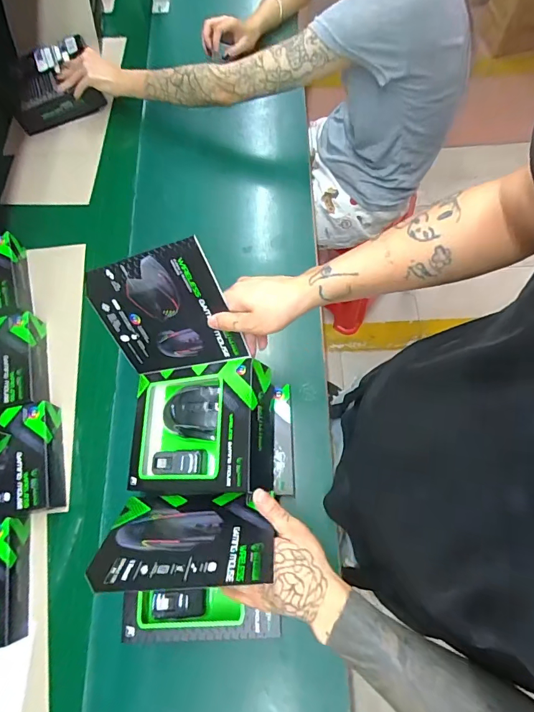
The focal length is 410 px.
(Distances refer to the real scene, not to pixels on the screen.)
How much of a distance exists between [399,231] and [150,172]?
0.566 m

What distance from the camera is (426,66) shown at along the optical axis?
0.708 meters

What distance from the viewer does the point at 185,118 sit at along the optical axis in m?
0.837

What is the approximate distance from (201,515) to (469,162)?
1730mm

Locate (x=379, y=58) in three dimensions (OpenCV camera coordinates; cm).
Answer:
(18.4, -48.5, 67.8)

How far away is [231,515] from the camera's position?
46.5 cm

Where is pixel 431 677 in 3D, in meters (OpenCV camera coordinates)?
(0.137, 0.267, 0.344)

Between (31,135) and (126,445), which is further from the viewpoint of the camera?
(31,135)

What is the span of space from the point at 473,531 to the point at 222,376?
0.323 m

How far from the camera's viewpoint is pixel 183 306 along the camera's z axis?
48.8 cm

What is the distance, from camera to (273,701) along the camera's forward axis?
529mm

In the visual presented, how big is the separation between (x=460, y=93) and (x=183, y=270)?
690 millimetres

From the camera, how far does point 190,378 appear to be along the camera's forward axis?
0.539 metres

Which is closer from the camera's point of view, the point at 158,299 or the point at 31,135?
the point at 158,299

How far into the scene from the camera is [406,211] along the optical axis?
1.028 metres

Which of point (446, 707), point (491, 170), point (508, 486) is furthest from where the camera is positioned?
point (491, 170)

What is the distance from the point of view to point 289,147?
0.843 m

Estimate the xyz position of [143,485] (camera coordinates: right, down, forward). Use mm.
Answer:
(-157, 164, 524)

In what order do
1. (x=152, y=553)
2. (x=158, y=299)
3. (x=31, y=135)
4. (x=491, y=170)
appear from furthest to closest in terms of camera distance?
1. (x=491, y=170)
2. (x=31, y=135)
3. (x=158, y=299)
4. (x=152, y=553)

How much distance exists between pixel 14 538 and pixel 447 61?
3.343 feet

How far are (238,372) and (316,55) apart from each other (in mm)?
540

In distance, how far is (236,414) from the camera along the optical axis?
48.8cm
